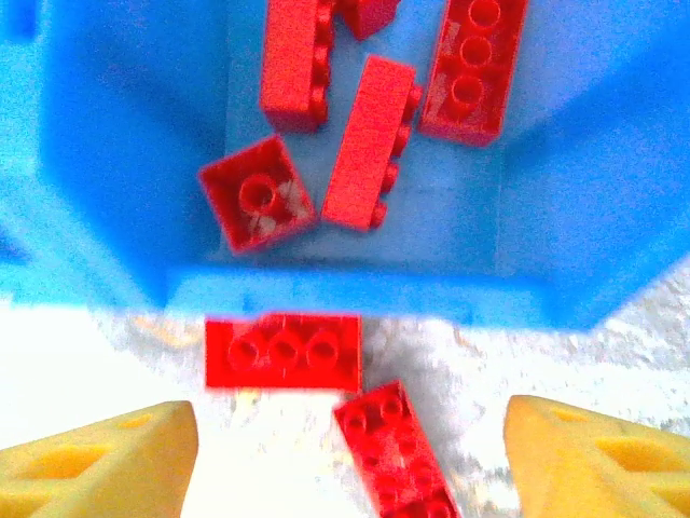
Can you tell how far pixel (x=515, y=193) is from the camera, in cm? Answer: approximately 17.4 centimetres
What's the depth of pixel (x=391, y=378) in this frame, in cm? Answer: approximately 19.2 centimetres
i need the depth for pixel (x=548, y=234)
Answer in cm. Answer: approximately 14.5 centimetres
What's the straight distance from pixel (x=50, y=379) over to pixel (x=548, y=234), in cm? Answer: approximately 22.3 centimetres
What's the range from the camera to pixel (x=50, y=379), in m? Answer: approximately 0.194 metres
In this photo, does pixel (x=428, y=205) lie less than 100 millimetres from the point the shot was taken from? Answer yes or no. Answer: no
